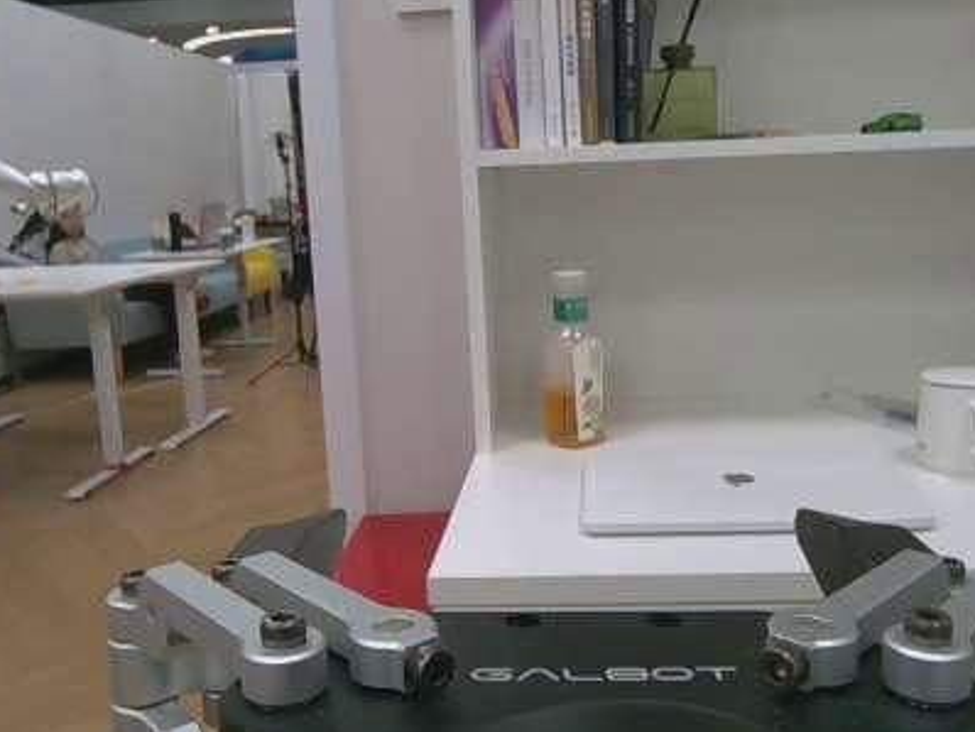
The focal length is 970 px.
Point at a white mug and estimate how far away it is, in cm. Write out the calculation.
Position in the image: (961, 422)
Endpoints: (962, 366), (969, 476)
Apparent size = √((969 - 962)² + (476 - 366)²) = 110 px
Physical size ≈ 11.0 cm
Distance = focal length × physical size / apparent size = 970 × 11.0 / 110 = 97.0 cm
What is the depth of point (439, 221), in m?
1.33
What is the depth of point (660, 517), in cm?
87.6
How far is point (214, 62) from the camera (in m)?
6.74
